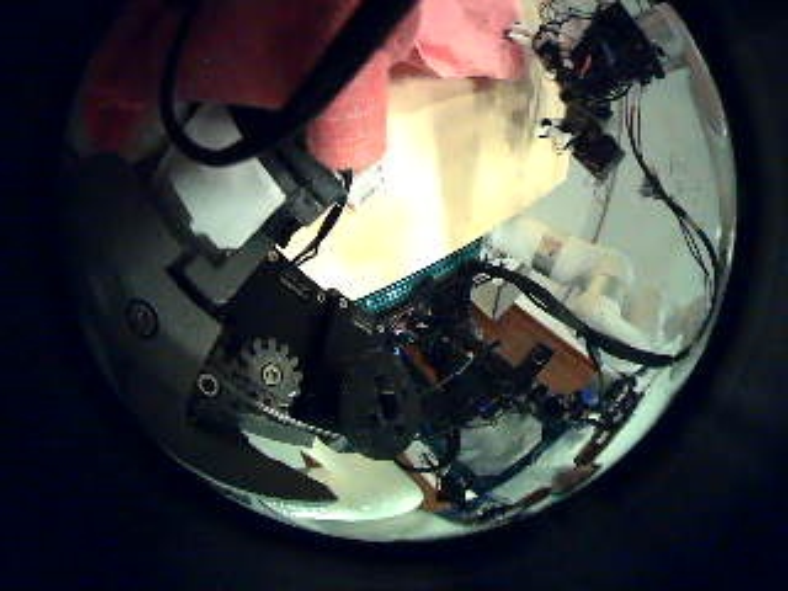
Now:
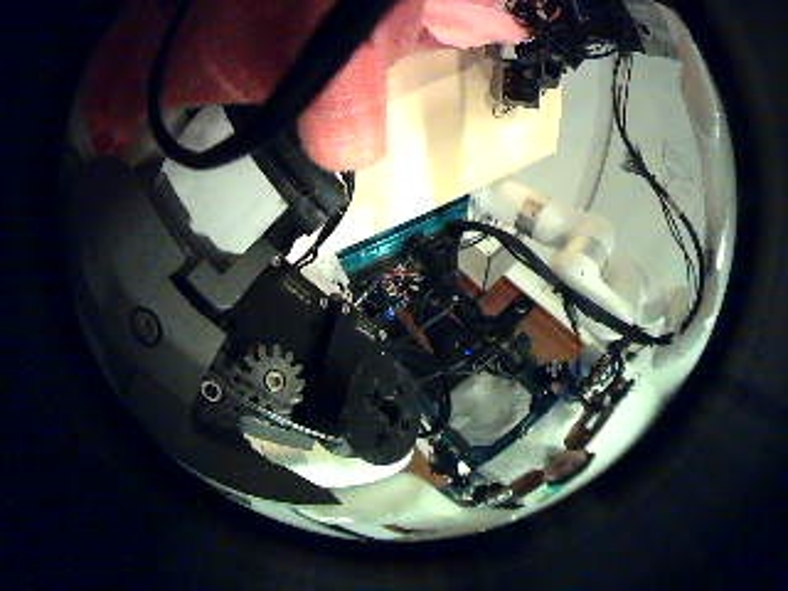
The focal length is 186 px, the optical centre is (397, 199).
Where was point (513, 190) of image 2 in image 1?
[529, 229]
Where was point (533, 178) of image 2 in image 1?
[542, 204]
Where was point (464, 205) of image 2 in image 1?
[477, 248]
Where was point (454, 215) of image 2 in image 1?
[467, 258]
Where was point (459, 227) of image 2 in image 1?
[472, 269]
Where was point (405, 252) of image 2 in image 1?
[415, 296]
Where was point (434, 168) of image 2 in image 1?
[449, 213]
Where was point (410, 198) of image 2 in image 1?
[422, 246]
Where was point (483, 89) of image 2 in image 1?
[500, 129]
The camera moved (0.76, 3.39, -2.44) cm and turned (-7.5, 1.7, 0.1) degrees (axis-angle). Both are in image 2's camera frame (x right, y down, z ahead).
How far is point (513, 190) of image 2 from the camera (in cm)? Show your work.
Same point in image 1: (529, 229)
Lens distortion: too large to triangulate
Depth ≈ 36.9 cm
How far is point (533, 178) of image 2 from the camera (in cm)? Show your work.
Same point in image 1: (542, 204)
Lens distortion: too large to triangulate
Depth ≈ 105.7 cm
